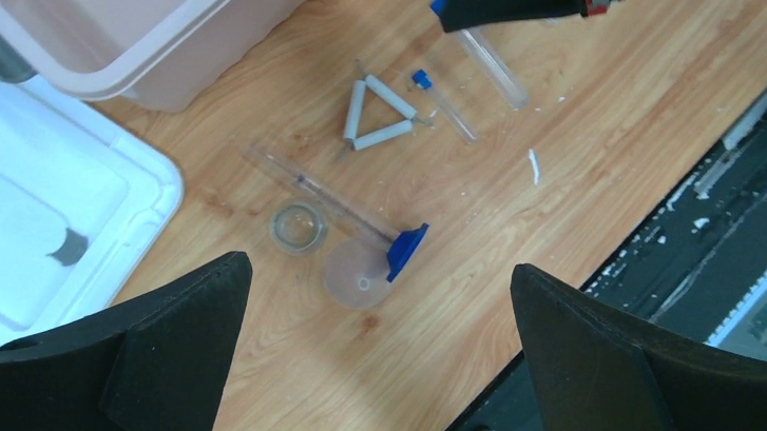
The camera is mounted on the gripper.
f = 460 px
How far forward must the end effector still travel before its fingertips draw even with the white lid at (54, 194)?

The white lid at (54, 194): 17 cm.

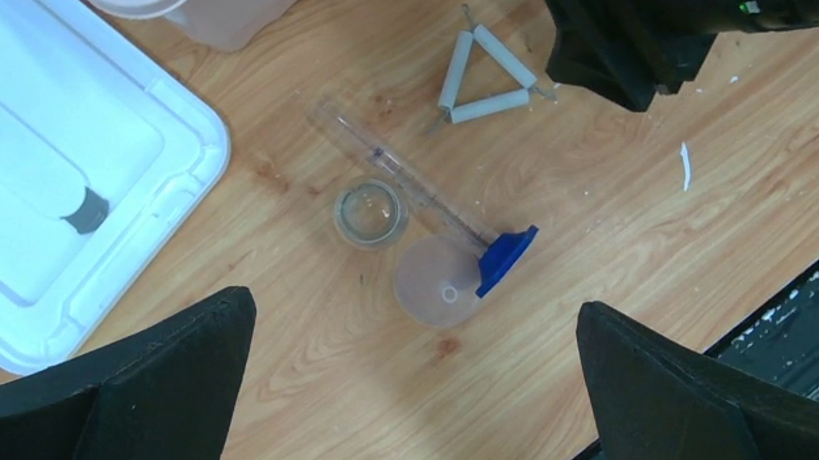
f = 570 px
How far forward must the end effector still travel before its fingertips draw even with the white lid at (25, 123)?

The white lid at (25, 123): 22 cm.

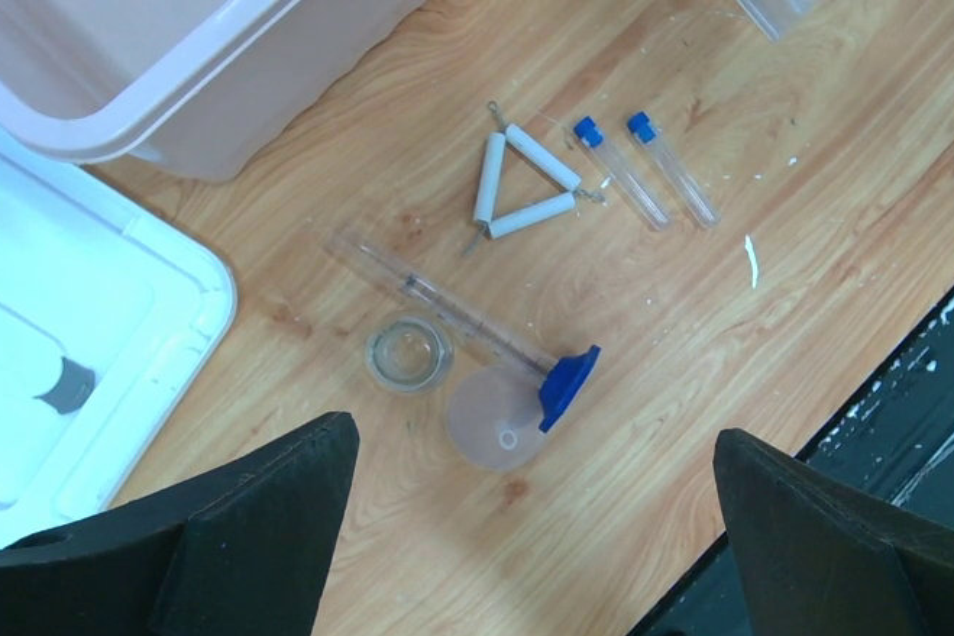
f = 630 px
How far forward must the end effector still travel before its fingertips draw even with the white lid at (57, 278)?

The white lid at (57, 278): 17 cm.

